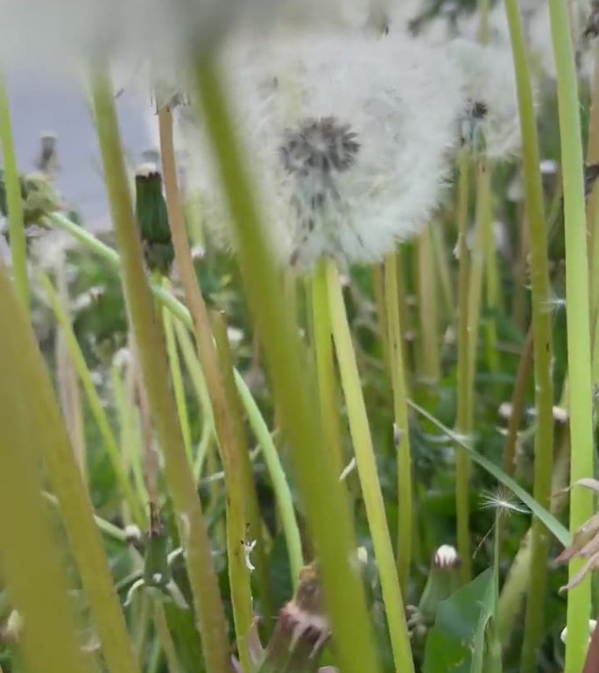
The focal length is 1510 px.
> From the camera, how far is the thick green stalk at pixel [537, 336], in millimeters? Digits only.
299
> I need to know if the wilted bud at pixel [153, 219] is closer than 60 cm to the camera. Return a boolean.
True
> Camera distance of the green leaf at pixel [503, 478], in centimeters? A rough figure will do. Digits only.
28
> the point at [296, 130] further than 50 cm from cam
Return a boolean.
False
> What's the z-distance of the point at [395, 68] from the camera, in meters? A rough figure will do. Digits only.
0.30
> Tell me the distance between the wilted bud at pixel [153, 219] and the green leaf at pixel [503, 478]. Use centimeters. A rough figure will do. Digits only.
8
